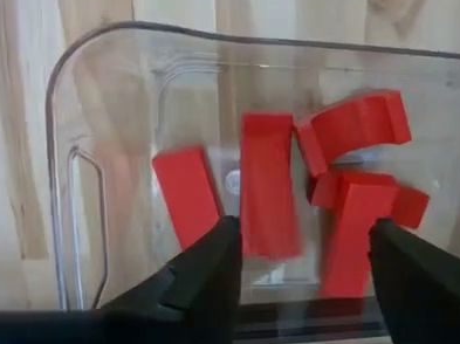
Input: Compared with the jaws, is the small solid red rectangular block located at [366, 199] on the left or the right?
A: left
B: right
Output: B
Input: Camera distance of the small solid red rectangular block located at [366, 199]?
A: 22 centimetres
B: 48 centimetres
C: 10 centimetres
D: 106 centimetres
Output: A
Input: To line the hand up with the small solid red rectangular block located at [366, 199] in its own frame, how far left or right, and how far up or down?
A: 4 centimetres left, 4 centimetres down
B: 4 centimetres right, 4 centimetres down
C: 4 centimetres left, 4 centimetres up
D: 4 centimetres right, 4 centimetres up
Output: B
